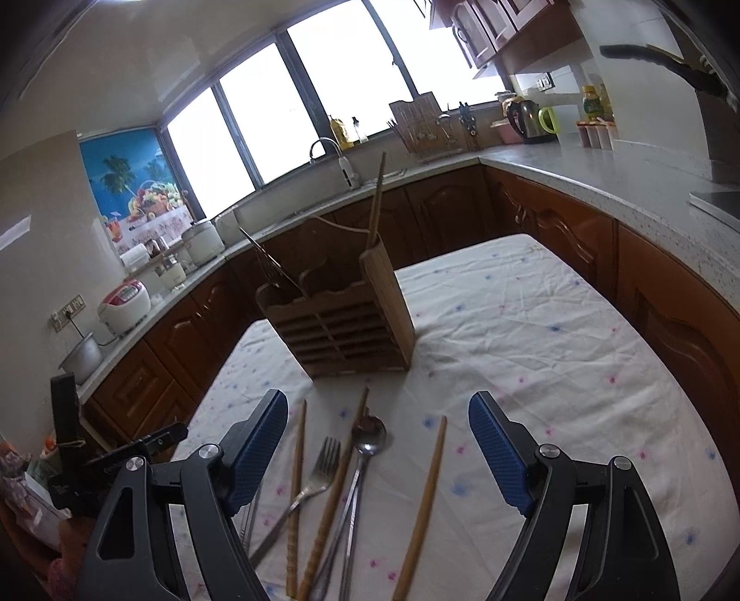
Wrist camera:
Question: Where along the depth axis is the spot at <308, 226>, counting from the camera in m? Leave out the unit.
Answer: 0.315

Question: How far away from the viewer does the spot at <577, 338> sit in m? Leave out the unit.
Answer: 0.241

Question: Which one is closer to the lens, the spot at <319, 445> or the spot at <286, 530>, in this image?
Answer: spot at <286, 530>

